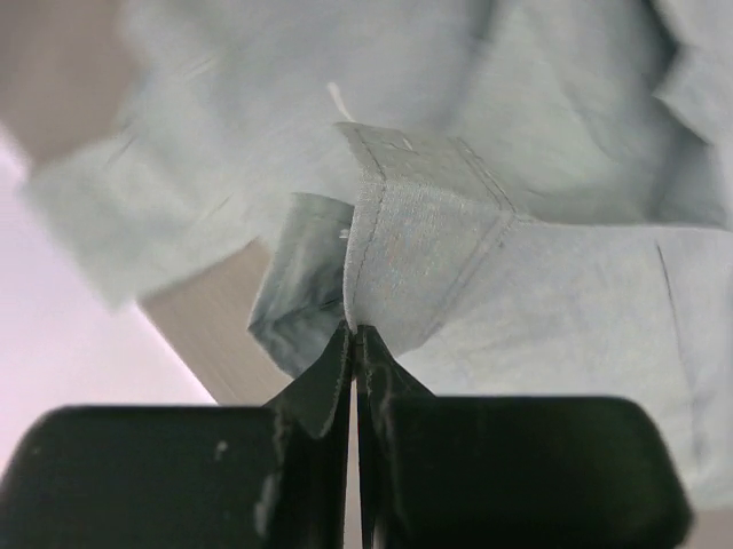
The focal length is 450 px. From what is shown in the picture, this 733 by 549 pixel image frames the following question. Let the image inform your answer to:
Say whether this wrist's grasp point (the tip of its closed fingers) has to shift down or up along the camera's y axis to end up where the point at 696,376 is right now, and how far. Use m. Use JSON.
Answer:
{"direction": "down", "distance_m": 0.059}

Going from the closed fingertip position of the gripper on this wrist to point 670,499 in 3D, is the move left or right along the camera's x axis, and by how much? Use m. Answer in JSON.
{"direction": "right", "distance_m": 0.024}

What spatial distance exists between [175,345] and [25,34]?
1.197 feet

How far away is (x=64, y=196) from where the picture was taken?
0.457 metres

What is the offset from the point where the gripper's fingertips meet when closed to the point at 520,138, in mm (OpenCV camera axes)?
(107, -112, 154)

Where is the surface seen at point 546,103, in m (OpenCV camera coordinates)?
(0.115, -0.112, 0.287)

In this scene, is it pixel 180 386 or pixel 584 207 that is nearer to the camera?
pixel 584 207

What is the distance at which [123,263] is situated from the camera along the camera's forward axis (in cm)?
47.4

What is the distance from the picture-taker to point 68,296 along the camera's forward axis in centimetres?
51.7

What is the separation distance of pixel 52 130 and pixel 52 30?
0.105 m

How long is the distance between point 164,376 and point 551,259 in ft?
1.610

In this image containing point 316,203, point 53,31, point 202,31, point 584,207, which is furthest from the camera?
point 53,31

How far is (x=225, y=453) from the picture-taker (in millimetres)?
32

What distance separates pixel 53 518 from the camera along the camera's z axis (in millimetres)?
29

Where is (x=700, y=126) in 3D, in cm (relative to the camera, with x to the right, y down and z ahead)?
(19.8, -9.0, 26.5)

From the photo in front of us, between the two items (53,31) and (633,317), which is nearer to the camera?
(633,317)

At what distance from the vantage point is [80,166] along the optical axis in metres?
0.459

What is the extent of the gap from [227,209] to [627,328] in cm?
36.3

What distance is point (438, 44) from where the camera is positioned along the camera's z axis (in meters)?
0.297

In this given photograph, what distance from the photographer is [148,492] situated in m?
0.030

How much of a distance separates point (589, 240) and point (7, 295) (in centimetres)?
56.3

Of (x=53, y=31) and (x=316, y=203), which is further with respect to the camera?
(x=53, y=31)

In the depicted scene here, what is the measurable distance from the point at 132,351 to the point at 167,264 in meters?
0.156

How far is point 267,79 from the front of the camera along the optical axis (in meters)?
0.354

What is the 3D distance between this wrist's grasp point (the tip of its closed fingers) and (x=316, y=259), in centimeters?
5.6

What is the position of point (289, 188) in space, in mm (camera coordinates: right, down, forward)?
(-69, -78, 395)

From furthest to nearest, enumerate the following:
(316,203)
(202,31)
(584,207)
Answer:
1. (202,31)
2. (584,207)
3. (316,203)
